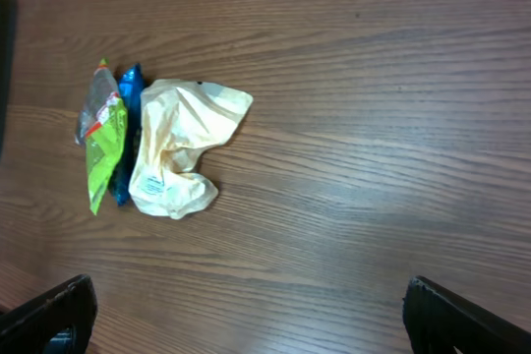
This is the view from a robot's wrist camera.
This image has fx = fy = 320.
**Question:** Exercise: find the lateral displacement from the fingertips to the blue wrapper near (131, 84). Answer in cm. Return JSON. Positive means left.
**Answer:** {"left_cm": 15.6}

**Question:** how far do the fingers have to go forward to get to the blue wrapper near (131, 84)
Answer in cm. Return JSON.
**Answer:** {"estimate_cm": 35.9}

